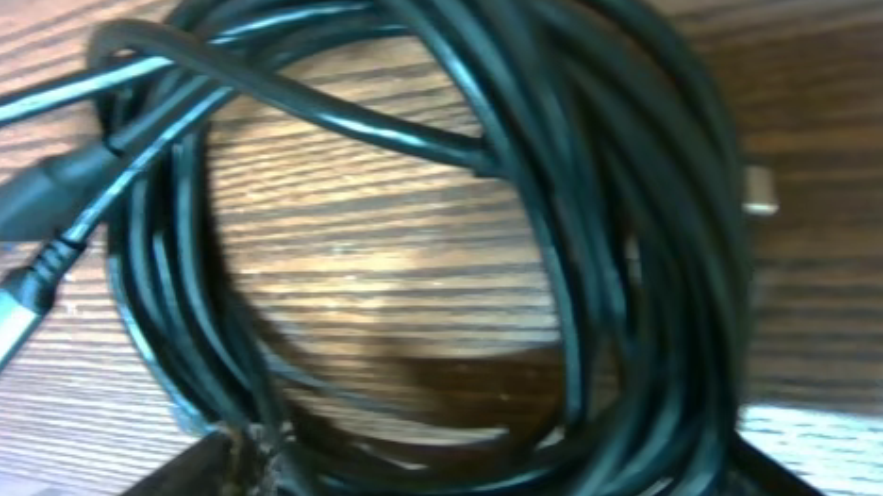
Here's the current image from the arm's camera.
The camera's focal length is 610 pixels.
How far left or right should I steer the arm to line up with the coil @ (617,180)? Answer in a sentence.
Answer: I'd say 1.8 cm right.
How far is it, along the gripper's heading, from the fingertips to the coil @ (617,180)? Tell me briefly.
Answer: 0.7 cm forward.
In the robot's wrist image, does the tool tip move up or down to aim at the coil @ (617,180)? Answer in a sentence.
Answer: Move the hand up.
